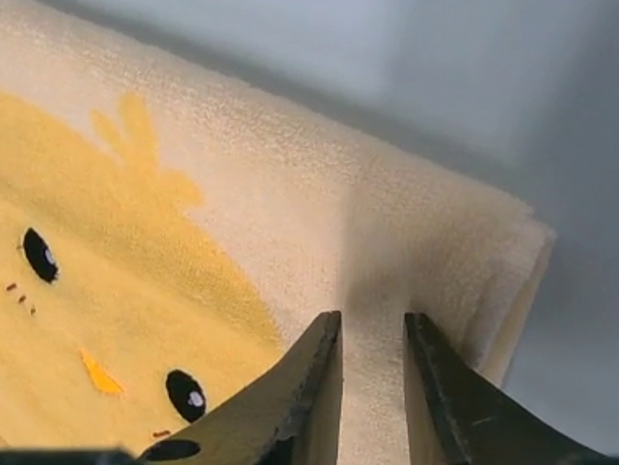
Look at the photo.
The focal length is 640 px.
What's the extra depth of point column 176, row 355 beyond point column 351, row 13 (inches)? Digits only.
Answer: 2.7
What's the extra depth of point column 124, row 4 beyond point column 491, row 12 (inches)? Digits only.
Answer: 2.2
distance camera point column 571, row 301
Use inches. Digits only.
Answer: 4.7
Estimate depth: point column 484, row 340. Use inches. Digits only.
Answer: 5.2
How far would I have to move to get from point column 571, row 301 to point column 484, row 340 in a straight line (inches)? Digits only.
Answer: 0.8
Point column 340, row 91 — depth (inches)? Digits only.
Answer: 5.5
